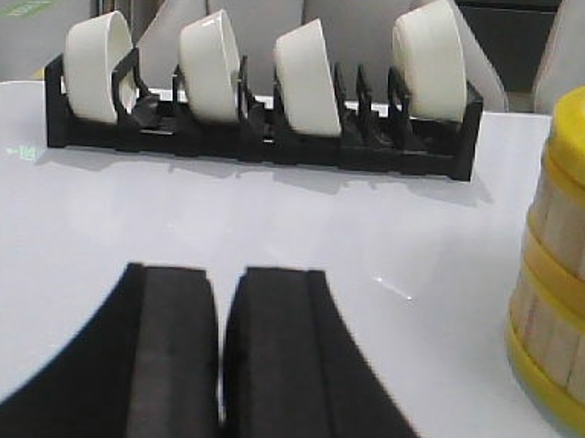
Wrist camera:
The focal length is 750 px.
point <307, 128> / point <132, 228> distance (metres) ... 0.209
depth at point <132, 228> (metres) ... 0.572
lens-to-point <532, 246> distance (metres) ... 0.440
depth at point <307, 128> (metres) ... 0.700
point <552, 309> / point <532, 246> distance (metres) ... 0.040
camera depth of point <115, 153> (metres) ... 0.702
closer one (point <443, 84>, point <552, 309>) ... point <552, 309>
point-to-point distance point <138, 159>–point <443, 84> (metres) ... 0.288
